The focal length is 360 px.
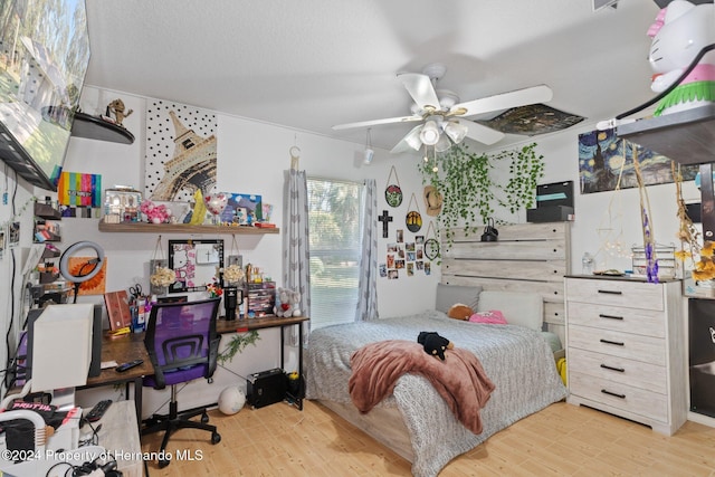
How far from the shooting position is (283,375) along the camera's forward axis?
334 centimetres

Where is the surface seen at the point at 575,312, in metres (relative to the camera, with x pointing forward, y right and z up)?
(3.18, 1.92, -0.65)

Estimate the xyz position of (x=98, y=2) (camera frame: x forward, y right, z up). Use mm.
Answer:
(1816, -1295, 1181)

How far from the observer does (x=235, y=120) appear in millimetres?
3412

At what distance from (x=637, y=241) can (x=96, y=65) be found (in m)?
4.54

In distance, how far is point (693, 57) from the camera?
660mm

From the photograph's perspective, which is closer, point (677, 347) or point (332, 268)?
point (677, 347)

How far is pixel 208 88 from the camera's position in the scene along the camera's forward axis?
2814 millimetres

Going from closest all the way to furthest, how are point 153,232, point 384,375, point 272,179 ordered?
point 384,375
point 153,232
point 272,179

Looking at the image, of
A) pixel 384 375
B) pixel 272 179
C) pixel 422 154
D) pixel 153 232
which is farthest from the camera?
pixel 422 154

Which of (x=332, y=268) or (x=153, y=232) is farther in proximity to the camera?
(x=332, y=268)

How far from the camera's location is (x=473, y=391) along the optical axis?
2.40 meters

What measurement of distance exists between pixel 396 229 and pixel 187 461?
121 inches

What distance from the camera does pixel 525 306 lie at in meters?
3.77

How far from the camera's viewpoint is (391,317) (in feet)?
13.8

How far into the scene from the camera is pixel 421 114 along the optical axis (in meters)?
2.51

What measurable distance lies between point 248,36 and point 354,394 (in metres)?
2.40

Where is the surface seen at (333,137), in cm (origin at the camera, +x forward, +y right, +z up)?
(401, -27, 111)

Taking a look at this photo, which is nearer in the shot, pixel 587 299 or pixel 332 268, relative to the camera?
pixel 587 299

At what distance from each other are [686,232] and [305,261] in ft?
9.32

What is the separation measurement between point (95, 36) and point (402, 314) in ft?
12.6

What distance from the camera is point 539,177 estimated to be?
4012 mm

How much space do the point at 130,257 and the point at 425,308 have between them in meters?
3.36
